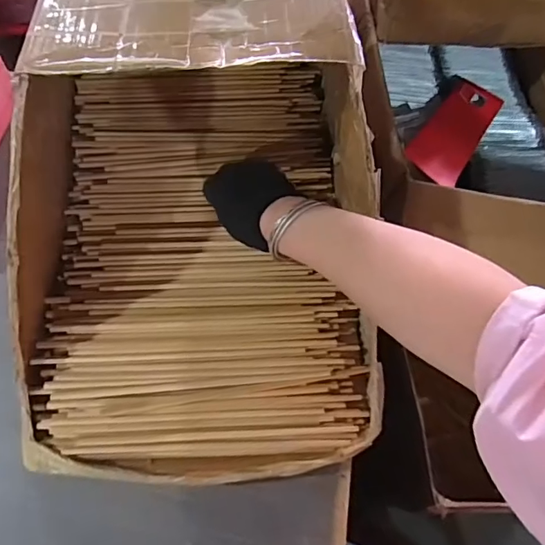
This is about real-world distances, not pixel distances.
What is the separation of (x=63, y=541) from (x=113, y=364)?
0.512 feet

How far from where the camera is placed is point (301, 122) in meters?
0.55

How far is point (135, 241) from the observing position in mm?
497

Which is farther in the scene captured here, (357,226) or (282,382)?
(282,382)

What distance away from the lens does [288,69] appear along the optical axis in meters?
0.55

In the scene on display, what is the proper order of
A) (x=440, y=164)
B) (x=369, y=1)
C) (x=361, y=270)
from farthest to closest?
(x=369, y=1) > (x=440, y=164) > (x=361, y=270)

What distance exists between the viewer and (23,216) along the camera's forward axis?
0.36 meters

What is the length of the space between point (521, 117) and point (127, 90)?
581 mm

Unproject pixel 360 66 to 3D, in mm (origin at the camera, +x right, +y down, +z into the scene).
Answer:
(75, -175, 381)

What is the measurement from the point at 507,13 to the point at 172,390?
624 mm

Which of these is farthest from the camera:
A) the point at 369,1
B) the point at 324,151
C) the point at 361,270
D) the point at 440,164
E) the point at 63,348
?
the point at 369,1

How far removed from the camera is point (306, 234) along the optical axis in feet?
1.26

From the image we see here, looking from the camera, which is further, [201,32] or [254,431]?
[254,431]

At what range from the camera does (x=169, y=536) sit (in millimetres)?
442

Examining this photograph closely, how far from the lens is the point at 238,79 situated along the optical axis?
21.15 inches

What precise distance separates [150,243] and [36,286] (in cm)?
12.1

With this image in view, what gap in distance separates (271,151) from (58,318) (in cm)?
28.7

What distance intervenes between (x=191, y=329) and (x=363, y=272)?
6.77 inches

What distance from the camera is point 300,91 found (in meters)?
0.55

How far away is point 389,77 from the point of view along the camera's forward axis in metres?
0.76

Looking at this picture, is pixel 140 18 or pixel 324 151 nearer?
pixel 140 18

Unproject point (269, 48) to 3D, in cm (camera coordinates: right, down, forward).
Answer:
(-0.3, -18.9, 37.3)

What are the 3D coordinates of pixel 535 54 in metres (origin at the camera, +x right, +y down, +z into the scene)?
(0.430, -0.357, 0.741)
